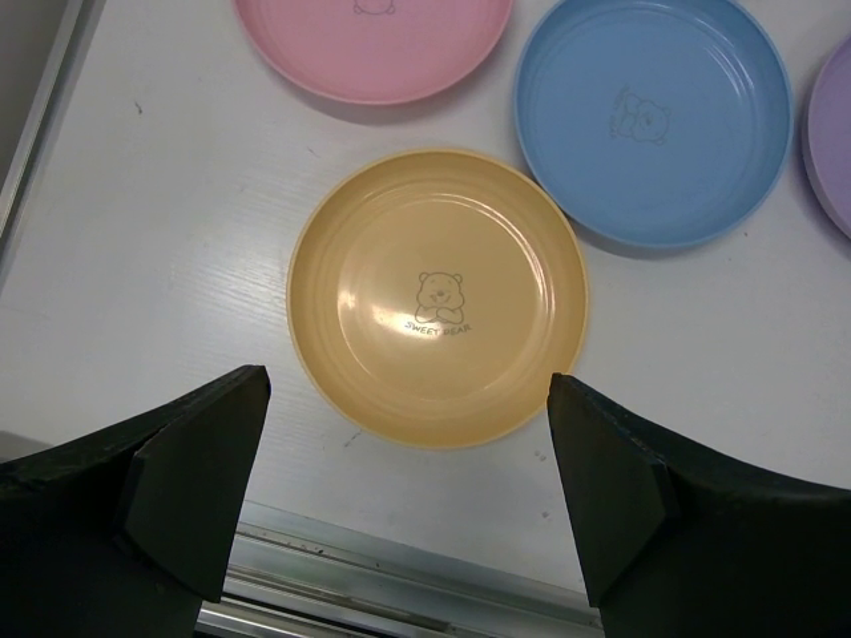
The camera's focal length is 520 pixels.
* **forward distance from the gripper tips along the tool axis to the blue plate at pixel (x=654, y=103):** 28.8 cm
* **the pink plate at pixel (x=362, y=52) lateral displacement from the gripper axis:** 4.2 cm to the left
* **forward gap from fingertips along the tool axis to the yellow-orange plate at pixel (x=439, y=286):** 16.9 cm
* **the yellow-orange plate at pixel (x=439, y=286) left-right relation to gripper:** Right
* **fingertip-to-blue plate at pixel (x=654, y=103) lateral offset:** 17.3 cm to the right
